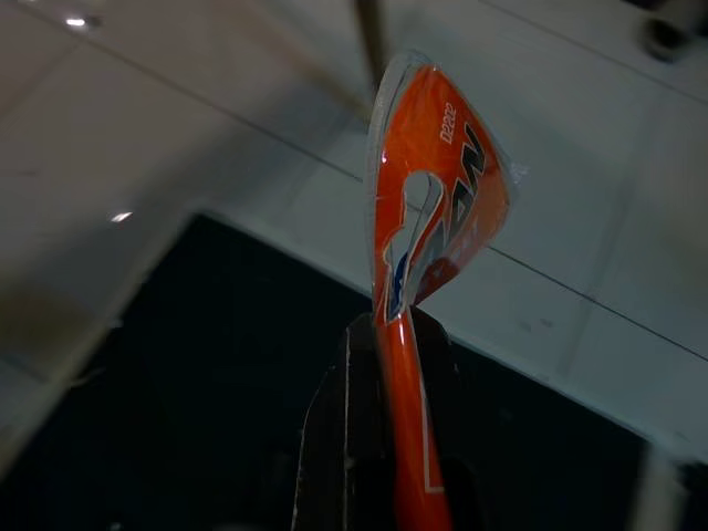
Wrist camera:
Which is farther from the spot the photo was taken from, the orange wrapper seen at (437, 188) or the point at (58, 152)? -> The point at (58, 152).
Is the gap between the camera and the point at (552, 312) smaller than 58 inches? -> Yes.
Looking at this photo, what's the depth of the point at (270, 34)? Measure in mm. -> About 949 millimeters.
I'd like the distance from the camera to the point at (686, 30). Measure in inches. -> About 39.5 inches.
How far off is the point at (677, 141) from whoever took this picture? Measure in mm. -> About 907 millimeters.
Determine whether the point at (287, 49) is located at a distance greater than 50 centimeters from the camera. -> Yes.
